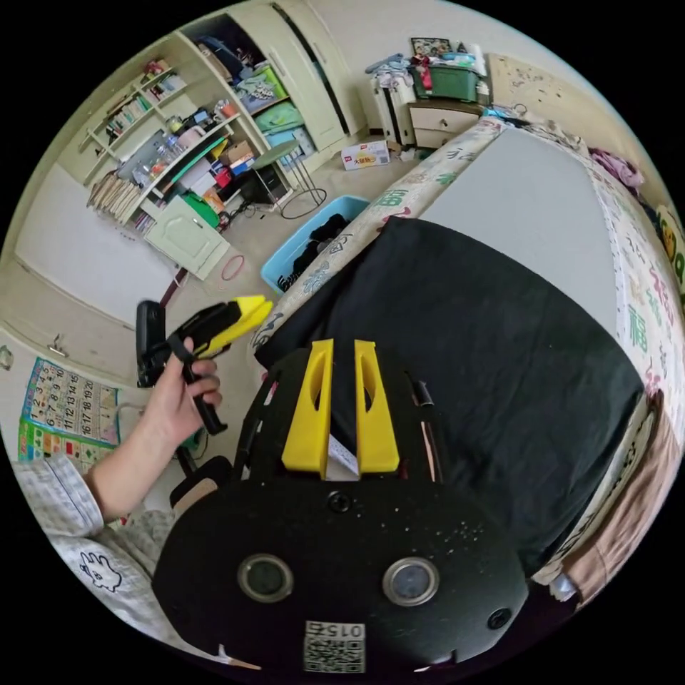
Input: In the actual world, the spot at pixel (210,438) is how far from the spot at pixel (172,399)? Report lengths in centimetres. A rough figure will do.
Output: 118 centimetres
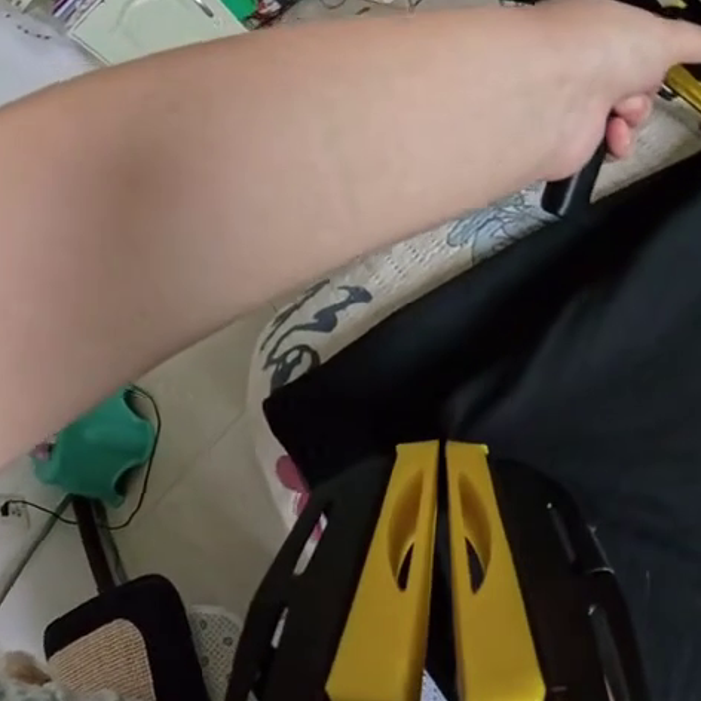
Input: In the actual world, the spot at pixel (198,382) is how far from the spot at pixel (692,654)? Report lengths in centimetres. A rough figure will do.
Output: 123 centimetres
